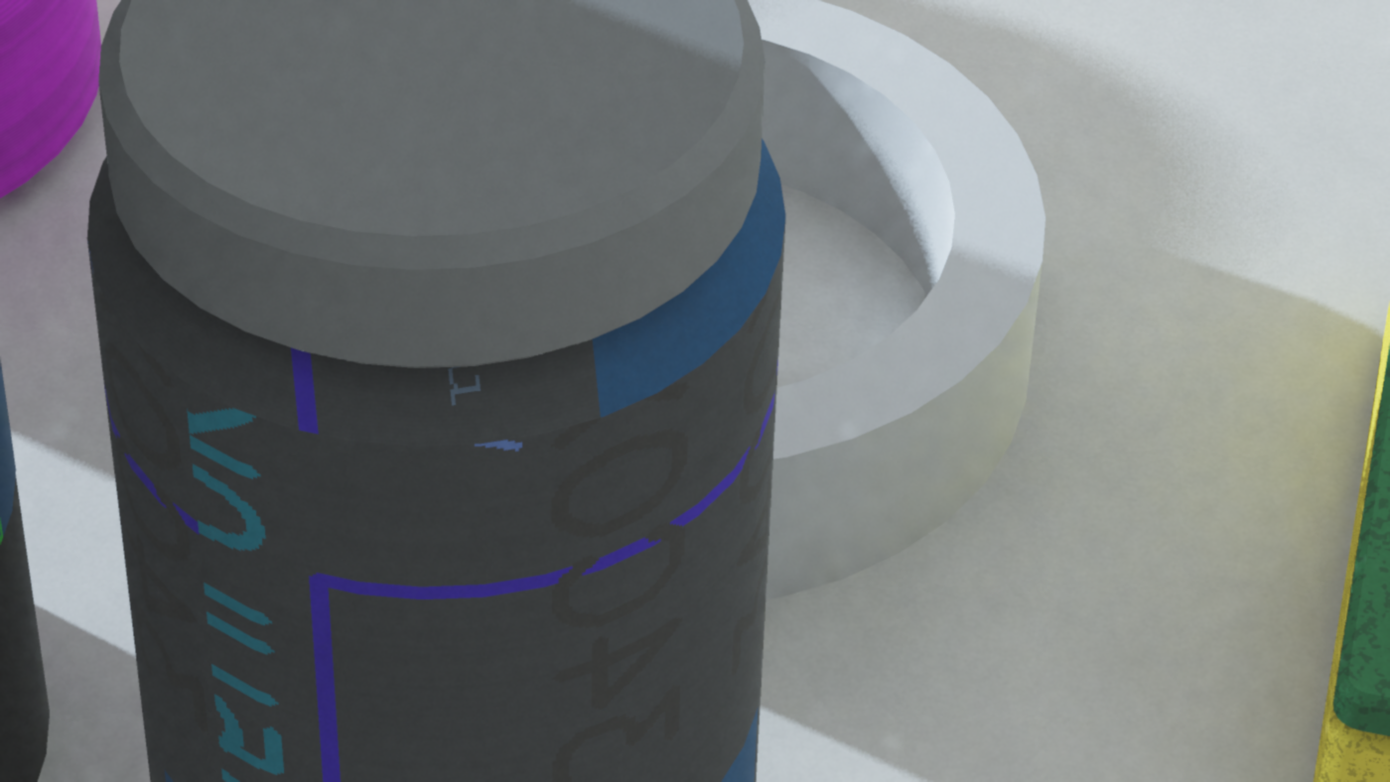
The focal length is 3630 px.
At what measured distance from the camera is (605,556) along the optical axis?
0.33 m

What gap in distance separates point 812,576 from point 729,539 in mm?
104

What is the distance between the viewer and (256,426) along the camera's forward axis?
1.047 ft

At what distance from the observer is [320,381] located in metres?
0.32

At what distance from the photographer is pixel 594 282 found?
0.31 m

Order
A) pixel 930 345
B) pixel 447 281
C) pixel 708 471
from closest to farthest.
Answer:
pixel 447 281
pixel 708 471
pixel 930 345

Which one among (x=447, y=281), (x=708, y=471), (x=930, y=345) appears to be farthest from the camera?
(x=930, y=345)

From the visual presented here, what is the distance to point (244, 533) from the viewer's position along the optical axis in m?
0.33

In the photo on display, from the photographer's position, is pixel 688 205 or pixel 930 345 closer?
pixel 688 205

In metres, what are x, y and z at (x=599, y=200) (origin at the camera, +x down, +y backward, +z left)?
(-0.016, -0.310, 0.008)

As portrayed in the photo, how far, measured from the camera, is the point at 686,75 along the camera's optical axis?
1.060ft

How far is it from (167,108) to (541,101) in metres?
0.03

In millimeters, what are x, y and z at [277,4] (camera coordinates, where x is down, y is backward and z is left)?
(-35, -330, 38)

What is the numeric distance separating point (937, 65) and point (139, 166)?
0.20m

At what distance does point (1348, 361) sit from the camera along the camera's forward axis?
0.48 meters

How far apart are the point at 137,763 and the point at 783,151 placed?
13.5 centimetres

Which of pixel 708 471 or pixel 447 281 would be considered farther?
pixel 708 471

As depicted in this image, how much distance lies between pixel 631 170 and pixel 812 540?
13.8 cm

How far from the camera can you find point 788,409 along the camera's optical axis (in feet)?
1.44

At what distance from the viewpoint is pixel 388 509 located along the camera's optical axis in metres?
0.32

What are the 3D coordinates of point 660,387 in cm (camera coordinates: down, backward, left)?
(0.0, -32.2, 0.3)

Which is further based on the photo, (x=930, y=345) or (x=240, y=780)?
(x=930, y=345)

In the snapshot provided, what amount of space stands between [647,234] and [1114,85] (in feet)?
0.74
